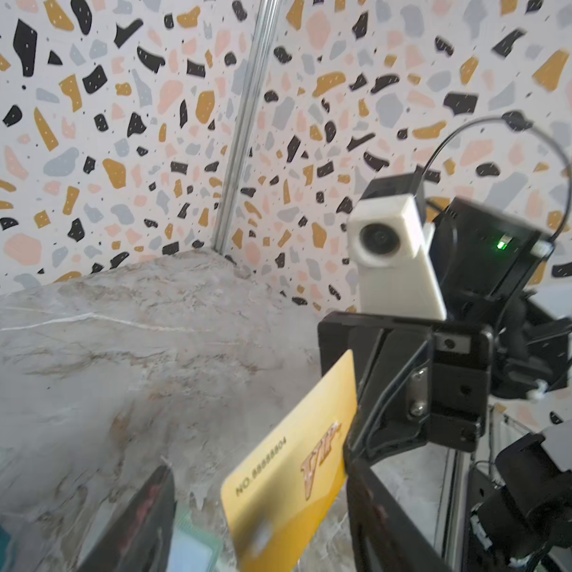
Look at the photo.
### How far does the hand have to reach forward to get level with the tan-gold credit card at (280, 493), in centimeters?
About 0.7 centimeters.

